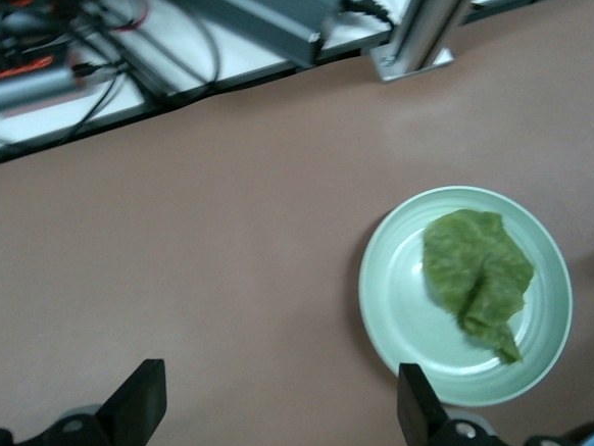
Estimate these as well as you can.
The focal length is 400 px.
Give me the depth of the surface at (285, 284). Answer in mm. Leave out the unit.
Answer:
372
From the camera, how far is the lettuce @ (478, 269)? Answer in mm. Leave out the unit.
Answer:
372
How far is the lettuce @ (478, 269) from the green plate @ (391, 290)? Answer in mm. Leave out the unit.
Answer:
87
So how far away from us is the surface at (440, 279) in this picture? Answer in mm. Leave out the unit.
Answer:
373
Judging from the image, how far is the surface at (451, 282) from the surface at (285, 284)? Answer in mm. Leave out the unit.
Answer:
158
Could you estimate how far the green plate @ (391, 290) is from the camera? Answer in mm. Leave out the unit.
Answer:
367
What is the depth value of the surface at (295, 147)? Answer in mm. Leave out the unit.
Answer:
402
